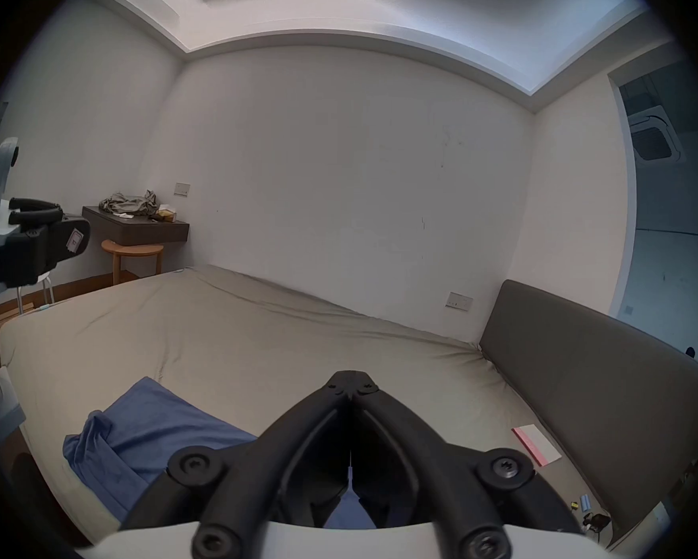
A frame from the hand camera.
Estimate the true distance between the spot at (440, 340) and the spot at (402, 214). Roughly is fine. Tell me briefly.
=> The straight-line distance between the spot at (440, 340) and the spot at (402, 214) is 0.8 m.
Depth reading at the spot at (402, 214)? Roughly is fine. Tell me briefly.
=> The estimated depth of the spot at (402, 214) from the camera is 1.3 m.
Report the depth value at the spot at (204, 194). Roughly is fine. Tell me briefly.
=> The distance from the camera to the spot at (204, 194) is 1.4 m.
